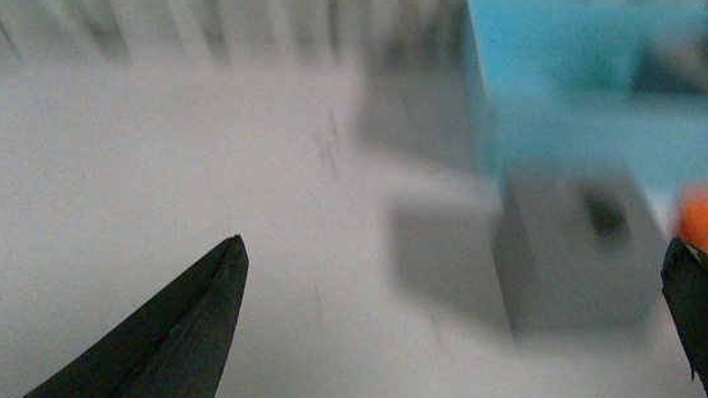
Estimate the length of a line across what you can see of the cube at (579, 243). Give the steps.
Physical span ~ 10.8 cm
Opposite edges: (576, 334), (582, 171)
Span in the image = sqrt((582 - 576)**2 + (334 - 171)**2) = 163 px
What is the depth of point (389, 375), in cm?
32.5
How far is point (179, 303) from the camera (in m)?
0.078
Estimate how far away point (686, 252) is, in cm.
9.3
